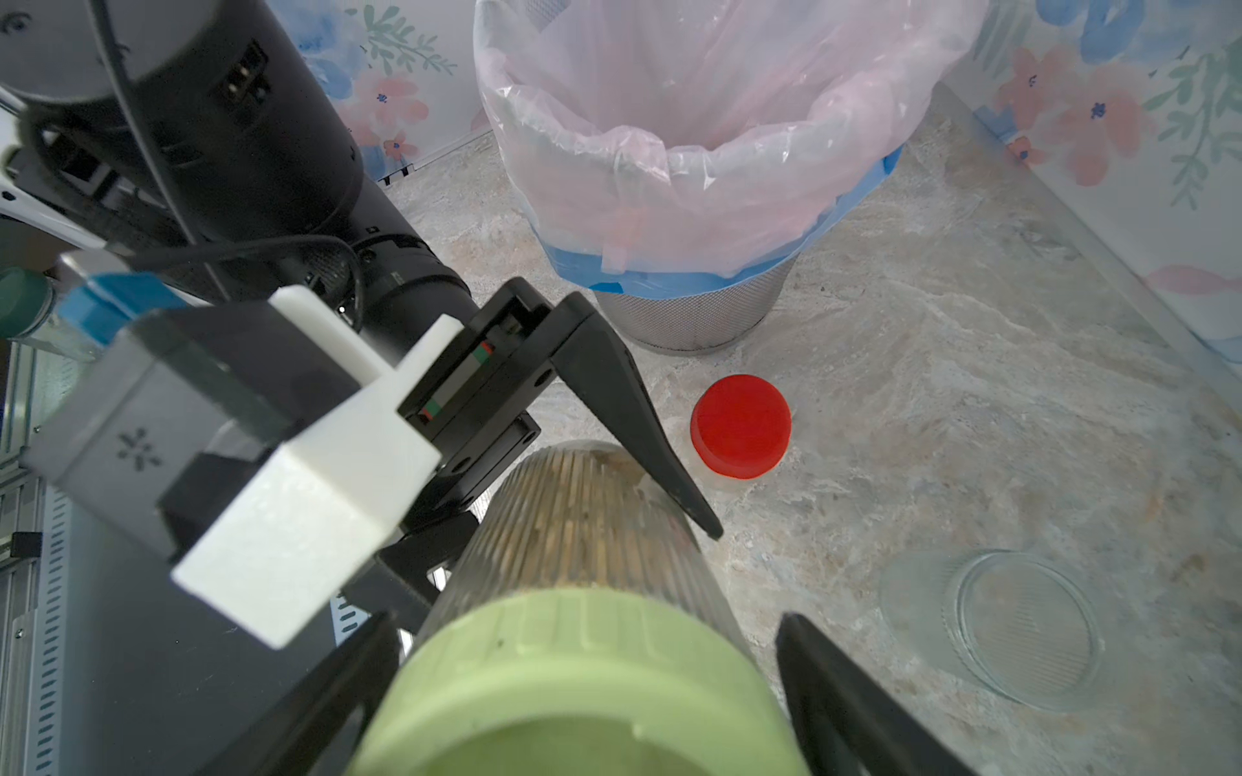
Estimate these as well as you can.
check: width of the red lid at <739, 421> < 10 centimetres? Yes.
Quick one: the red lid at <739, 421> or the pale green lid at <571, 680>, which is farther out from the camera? red lid
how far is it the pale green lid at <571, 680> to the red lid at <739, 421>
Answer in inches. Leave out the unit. 11.0
